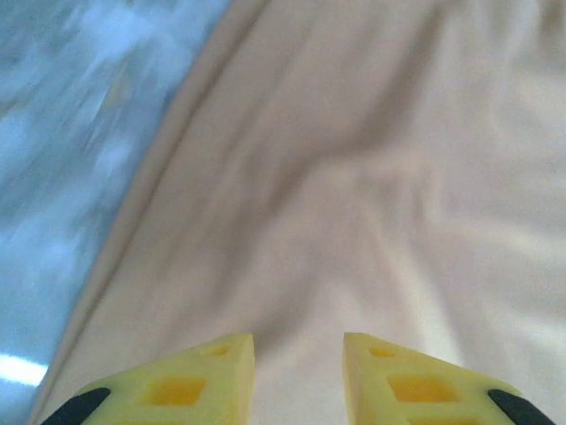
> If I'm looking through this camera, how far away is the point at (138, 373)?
7.0 centimeters.
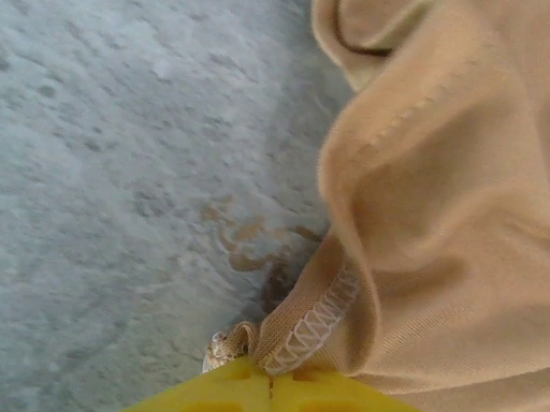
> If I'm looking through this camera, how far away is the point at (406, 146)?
9.5 centimeters.
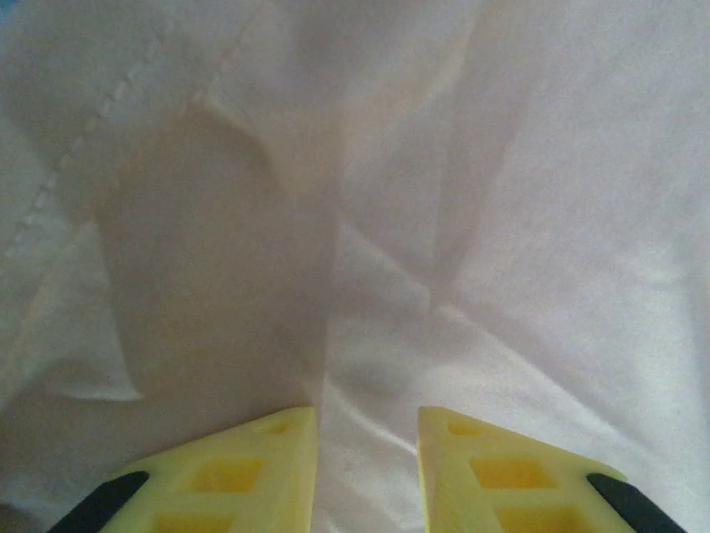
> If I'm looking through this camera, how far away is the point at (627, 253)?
11.9 centimeters.
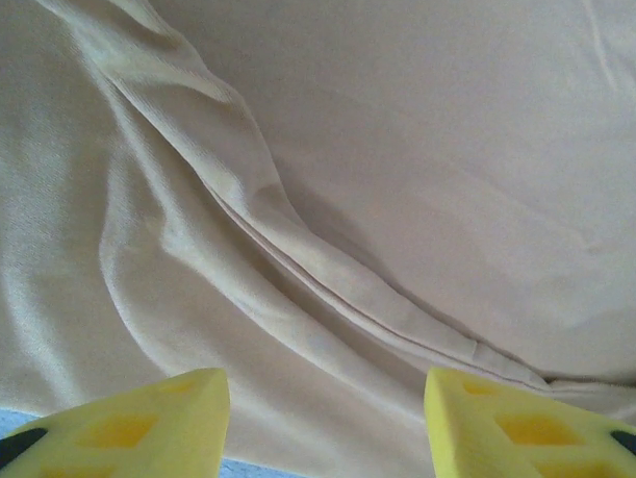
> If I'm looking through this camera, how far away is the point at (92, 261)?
11.2 centimeters.
